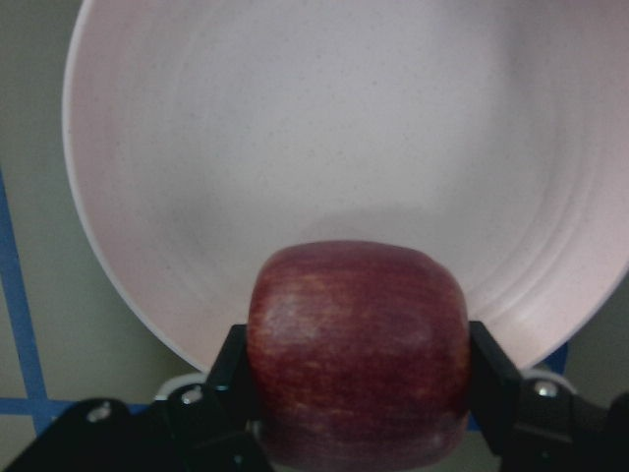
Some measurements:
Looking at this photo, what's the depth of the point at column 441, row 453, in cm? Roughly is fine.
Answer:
13 centimetres
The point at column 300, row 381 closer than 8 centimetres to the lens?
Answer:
no
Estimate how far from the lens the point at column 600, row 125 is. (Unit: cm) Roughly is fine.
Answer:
16 centimetres
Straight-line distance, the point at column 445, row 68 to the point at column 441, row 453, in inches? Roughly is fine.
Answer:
5 inches
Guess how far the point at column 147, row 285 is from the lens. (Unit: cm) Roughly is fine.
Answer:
17 centimetres
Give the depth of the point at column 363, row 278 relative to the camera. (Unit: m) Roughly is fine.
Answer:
0.13 metres
